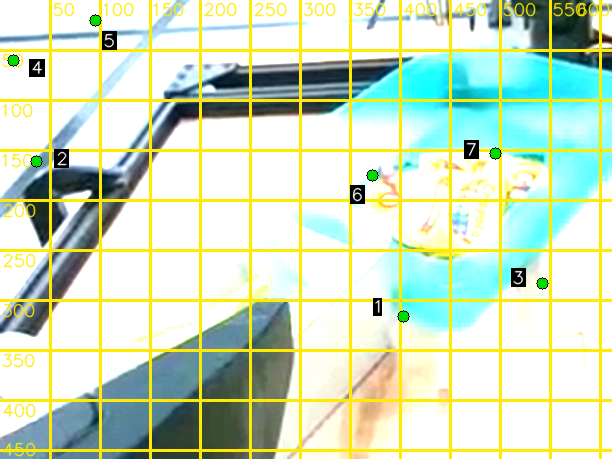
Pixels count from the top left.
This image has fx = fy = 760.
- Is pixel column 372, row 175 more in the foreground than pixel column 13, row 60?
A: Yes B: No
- A: Yes
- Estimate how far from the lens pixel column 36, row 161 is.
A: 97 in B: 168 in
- A: 97 in
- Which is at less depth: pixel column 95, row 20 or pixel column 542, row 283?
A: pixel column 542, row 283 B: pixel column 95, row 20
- A: pixel column 542, row 283
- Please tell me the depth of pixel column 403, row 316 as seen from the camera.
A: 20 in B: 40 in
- A: 20 in
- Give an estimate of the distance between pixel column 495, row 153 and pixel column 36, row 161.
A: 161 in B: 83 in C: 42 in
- B: 83 in
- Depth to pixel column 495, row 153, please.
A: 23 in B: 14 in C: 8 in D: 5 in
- A: 23 in
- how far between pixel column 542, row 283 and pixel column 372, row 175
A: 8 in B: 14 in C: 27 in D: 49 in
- A: 8 in
